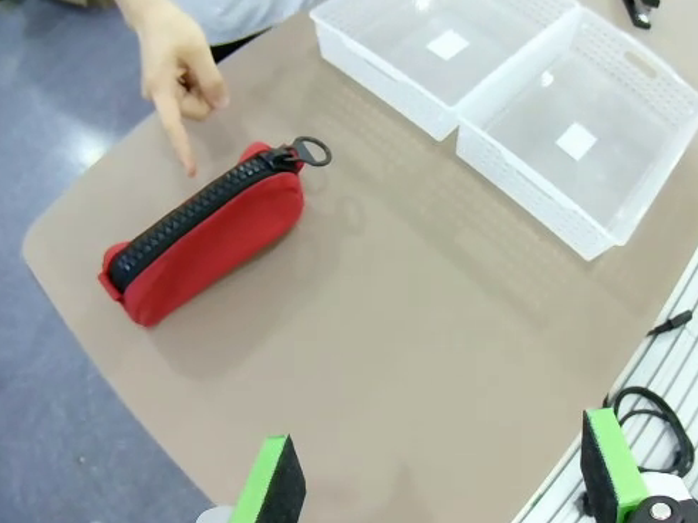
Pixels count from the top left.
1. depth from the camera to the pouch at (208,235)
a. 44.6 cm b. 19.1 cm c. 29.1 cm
a
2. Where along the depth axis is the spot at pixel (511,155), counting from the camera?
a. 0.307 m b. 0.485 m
b
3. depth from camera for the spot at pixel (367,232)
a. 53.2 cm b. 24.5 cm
a
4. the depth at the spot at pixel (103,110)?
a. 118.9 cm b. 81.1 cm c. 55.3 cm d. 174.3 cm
d
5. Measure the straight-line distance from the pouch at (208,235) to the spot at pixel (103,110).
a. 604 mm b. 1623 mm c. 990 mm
b
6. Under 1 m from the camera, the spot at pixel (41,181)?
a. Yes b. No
b
